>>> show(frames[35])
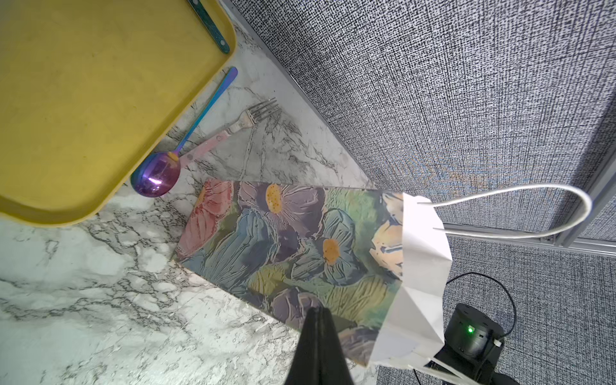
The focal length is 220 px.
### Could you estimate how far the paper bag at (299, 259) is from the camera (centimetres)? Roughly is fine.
16 cm

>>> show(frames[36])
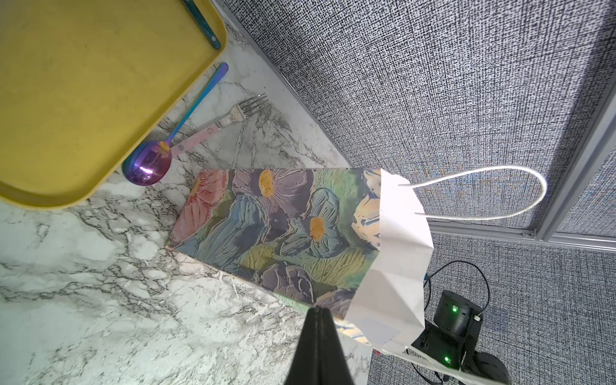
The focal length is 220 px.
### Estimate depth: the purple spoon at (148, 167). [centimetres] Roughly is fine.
25 cm

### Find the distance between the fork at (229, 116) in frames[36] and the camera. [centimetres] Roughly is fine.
34 cm

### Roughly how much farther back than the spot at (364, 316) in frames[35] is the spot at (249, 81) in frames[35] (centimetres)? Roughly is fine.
23 cm

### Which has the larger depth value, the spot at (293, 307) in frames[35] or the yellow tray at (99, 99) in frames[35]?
the yellow tray at (99, 99) in frames[35]

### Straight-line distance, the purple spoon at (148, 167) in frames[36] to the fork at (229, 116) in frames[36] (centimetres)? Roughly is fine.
14 cm

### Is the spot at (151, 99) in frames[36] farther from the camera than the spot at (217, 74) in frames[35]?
no

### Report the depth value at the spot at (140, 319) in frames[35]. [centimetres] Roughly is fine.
25 cm

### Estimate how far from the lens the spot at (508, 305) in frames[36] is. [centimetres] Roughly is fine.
71 cm

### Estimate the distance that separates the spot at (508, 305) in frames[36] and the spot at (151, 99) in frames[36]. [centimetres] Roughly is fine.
105 cm

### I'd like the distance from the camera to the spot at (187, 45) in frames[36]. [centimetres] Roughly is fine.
29 cm

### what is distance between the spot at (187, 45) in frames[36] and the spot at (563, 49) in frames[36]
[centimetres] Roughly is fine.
51 cm

